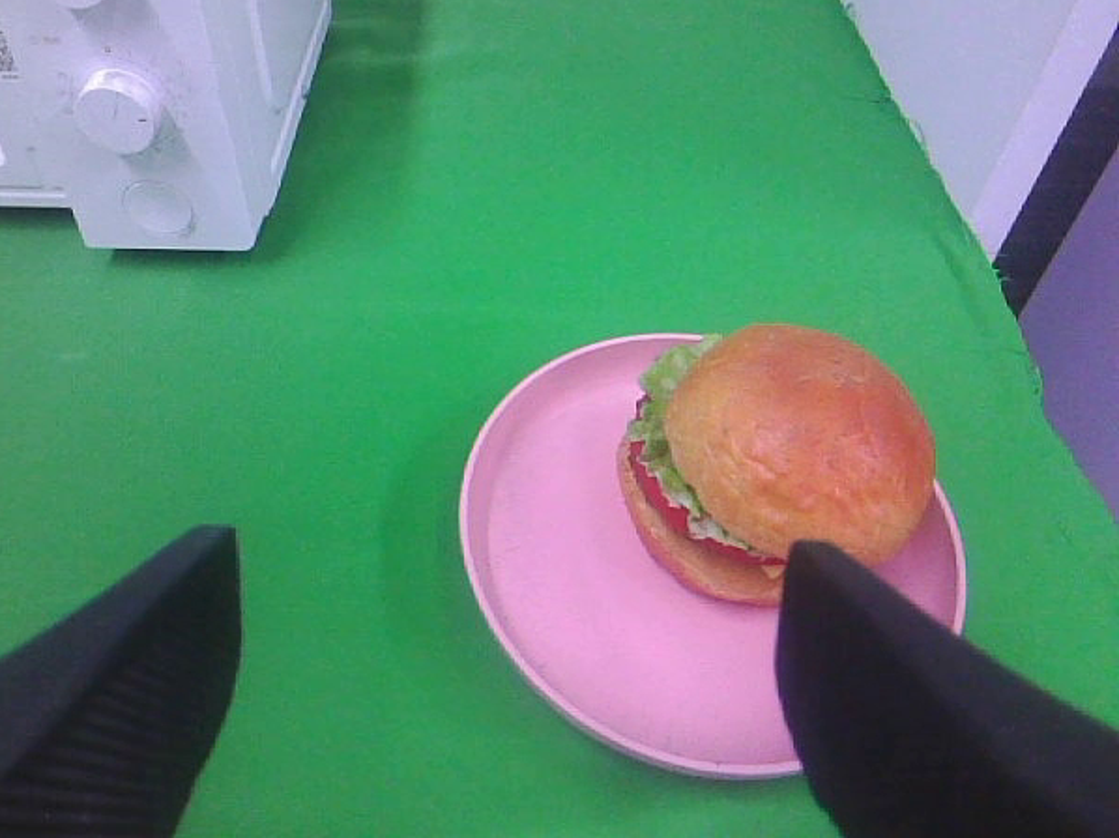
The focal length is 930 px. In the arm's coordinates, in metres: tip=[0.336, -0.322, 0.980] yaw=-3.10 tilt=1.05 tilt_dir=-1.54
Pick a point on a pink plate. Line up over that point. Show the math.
Pink plate: at (575, 593)
Going straight down, the gripper lands: below the image
Offset right in the image ≈ 0.036 m
Offset up in the image ≈ 0.112 m
Image right, in the arm's axes = (cos(yaw), sin(yaw)) = (cos(-3.10), sin(-3.10)) = (-0.999, -0.042)
Image up, in the arm's axes = (-sin(yaw), cos(yaw)) = (0.042, -0.999)
Move = offset right × image right + offset up × image up = 0.036 × (-0.999, -0.042) + 0.112 × (0.042, -0.999) = (-0.031, -0.113) m
Goal = tip + move = (0.336, -0.322) + (-0.031, -0.113) = (0.305, -0.435) m
Length of the move = √((-0.031)² + (-0.113)²) = 0.117 m
Lined up before the move (within 0.02 m)? 0.117 ≥ 0.02, so no
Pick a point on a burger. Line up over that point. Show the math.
Burger: at (775, 455)
Going straight down, the gripper lands: below the image
Offset right in the image ≈ 0.099 m
Offset up in the image ≈ 0.127 m
Image right, in the arm's axes = (cos(yaw), sin(yaw)) = (cos(-3.10), sin(-3.10)) = (-0.999, -0.042)
Image up, in the arm's axes = (-sin(yaw), cos(yaw)) = (0.042, -0.999)
Move = offset right × image right + offset up × image up = 0.099 × (-0.999, -0.042) + 0.127 × (0.042, -0.999) = (-0.094, -0.131) m
Goal = tip + move = (0.336, -0.322) + (-0.094, -0.131) = (0.242, -0.453) m
Length of the move = √((-0.094)² + (-0.131)²) = 0.161 m
Lined up before the move (within 0.02 m)? 0.161 ≥ 0.02, so no
